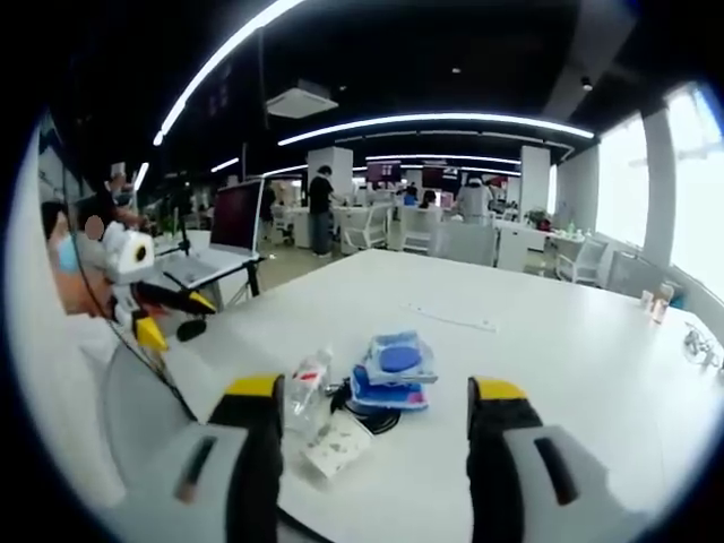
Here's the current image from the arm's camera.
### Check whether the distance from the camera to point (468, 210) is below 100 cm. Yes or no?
No.

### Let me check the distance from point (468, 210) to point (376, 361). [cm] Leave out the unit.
258.8

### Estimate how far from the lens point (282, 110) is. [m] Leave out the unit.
2.748

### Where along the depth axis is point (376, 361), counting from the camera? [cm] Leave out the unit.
42.4

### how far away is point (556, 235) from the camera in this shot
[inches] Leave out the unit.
95.2

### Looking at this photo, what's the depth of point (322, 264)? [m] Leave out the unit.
3.535

